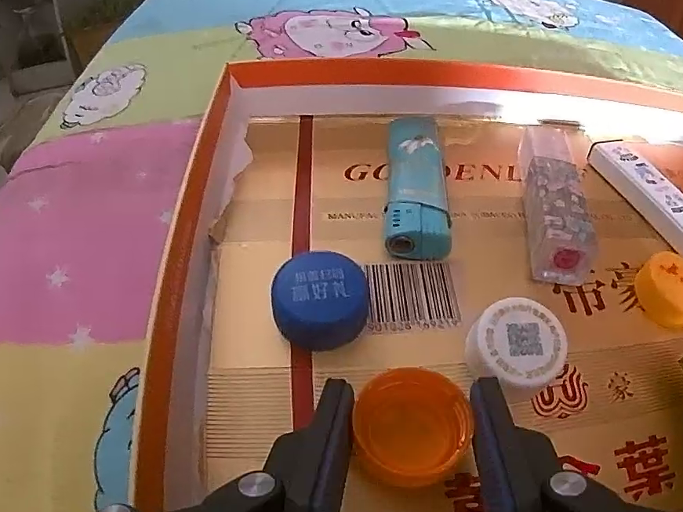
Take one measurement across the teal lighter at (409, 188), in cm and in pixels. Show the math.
Actual span: about 2.1 cm
Edges: (389, 188), (445, 188)
Span in pixels = 445 - 389 = 56 px
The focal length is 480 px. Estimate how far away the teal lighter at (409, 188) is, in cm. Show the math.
Distance = focal length * actual span / span in pixels = 480 * 2.1 / 56 = 18.0 cm
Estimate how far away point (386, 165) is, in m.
0.203
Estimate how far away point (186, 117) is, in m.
0.220
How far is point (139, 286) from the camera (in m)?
0.153
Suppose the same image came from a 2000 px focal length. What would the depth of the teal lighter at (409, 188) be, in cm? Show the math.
Distance = focal length * actual span / span in pixels = 2000 * 2.1 / 56 = 75.0 cm
